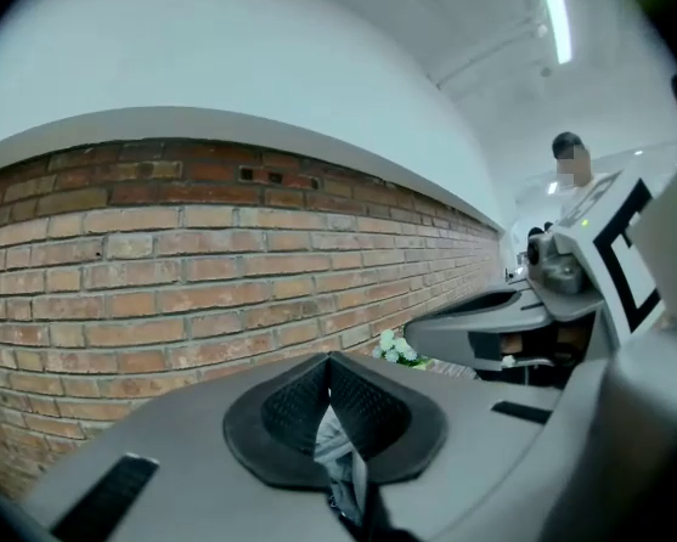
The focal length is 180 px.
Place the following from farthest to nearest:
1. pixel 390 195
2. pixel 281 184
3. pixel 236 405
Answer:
pixel 390 195 > pixel 281 184 > pixel 236 405

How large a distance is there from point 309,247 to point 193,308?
11.86 inches

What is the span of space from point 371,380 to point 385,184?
0.737 m

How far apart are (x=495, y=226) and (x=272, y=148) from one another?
239.5 centimetres

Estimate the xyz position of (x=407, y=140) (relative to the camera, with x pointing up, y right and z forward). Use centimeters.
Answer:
(48.2, 26.3, 57.4)

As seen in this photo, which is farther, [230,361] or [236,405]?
[230,361]

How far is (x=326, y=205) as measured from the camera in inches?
19.87

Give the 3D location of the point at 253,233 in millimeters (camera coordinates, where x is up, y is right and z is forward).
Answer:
(84, -192, 385)

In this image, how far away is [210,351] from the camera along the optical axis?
0.312m

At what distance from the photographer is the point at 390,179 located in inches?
23.78

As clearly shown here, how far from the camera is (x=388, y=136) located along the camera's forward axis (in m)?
0.501

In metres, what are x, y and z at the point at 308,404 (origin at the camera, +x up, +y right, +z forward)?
(-0.071, -0.015, 0.084)

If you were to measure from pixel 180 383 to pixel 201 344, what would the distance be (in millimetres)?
100

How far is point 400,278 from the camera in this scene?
672 millimetres

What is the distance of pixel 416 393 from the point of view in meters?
0.065

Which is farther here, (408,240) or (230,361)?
(408,240)

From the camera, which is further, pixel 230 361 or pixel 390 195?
pixel 390 195

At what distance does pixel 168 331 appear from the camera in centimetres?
26.7

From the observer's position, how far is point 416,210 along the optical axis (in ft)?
2.588

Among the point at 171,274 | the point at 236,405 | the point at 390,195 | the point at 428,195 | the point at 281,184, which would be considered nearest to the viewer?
the point at 236,405

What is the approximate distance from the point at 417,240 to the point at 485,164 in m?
2.048

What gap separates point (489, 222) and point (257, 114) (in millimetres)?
2075

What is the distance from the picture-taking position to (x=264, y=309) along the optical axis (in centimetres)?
38.7
